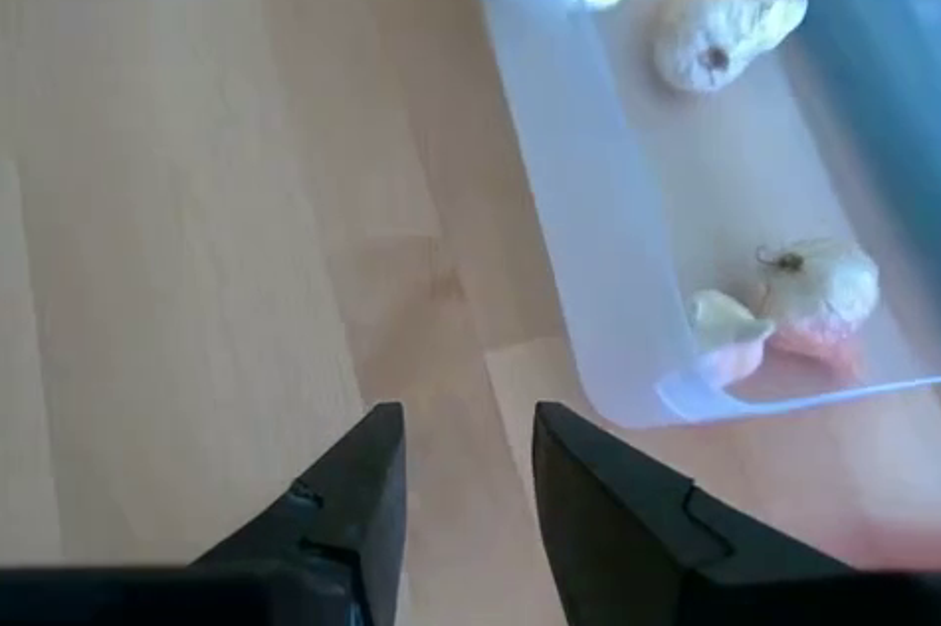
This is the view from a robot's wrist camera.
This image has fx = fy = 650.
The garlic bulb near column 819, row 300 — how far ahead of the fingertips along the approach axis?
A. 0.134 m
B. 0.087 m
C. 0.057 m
A
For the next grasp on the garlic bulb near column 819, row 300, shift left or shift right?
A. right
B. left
A
